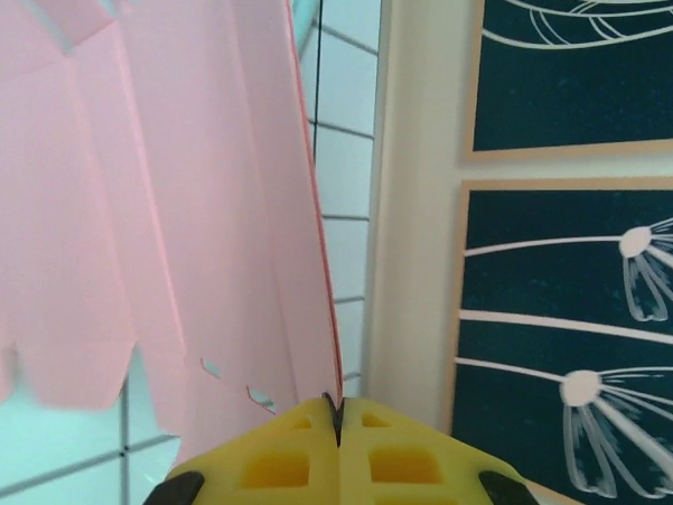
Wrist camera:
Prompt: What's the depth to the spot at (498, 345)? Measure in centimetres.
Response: approx. 48.8cm

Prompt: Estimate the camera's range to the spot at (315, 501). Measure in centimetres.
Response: approx. 5.6cm

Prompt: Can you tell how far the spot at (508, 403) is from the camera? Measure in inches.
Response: approx. 18.9in

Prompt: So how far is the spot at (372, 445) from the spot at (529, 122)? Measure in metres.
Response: approx. 0.467m

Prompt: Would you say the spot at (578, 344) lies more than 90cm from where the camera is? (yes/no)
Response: no

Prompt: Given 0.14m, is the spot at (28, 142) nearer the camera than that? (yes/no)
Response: no

